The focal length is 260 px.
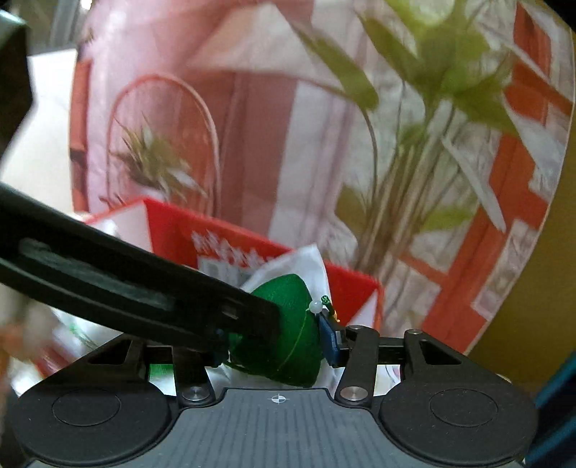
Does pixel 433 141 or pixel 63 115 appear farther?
pixel 63 115

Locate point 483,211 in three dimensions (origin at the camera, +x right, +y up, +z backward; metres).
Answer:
(0.273, 0.052, -0.271)

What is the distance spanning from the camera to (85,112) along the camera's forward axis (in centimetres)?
60.1

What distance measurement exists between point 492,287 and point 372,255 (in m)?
0.20

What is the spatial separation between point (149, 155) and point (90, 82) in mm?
410

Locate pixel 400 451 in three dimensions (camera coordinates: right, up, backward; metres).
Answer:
(0.024, -0.038, -0.037)

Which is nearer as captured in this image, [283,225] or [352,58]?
[352,58]

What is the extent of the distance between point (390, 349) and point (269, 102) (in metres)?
0.38

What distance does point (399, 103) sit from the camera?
0.912 feet

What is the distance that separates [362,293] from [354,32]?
1.102 ft

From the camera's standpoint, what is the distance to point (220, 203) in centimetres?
47.5

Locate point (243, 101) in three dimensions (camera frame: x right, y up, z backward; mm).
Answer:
(-50, 236, -378)

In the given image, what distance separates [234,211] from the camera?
0.47 metres

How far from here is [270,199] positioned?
1.393 ft

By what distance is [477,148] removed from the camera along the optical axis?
0.25 m

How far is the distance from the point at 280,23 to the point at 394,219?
0.34 meters

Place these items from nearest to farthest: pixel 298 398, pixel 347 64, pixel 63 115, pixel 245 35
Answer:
pixel 298 398 → pixel 347 64 → pixel 245 35 → pixel 63 115

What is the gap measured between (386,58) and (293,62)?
0.435 feet

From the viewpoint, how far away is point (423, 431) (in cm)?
3.9

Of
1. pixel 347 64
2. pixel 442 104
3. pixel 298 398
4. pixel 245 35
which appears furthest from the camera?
pixel 245 35

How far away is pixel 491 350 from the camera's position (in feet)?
1.04

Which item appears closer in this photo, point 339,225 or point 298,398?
point 298,398

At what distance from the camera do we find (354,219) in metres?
0.37
